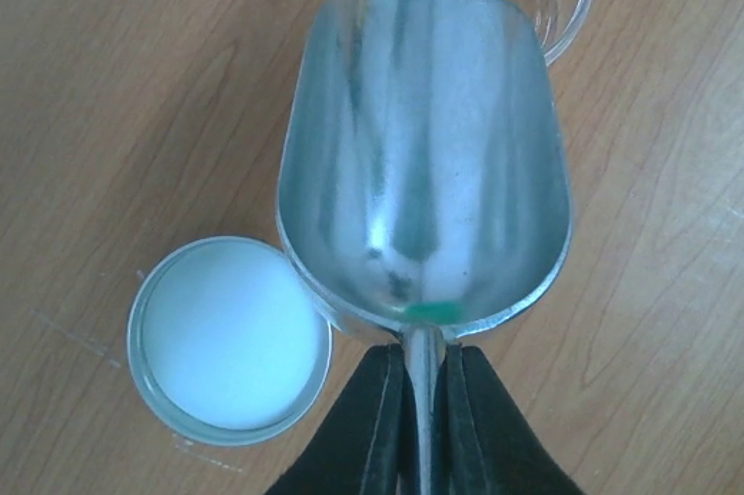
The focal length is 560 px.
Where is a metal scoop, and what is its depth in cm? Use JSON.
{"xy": [425, 162], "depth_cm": 13.8}
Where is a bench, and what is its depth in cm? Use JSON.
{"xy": [714, 262], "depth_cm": 23.3}
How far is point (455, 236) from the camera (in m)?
0.13
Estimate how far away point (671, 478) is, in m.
0.23
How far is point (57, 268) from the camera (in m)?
0.24
